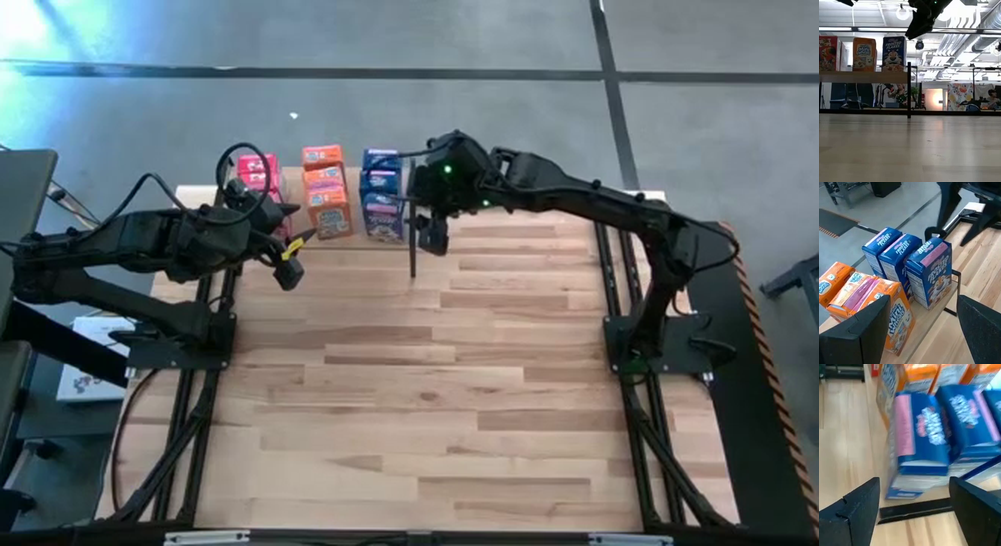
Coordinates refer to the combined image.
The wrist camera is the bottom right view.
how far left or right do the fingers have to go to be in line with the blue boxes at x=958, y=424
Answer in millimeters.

Maybe 37 millimeters to the right.

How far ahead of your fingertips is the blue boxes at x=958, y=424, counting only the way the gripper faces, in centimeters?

Looks like 4.0 centimeters.

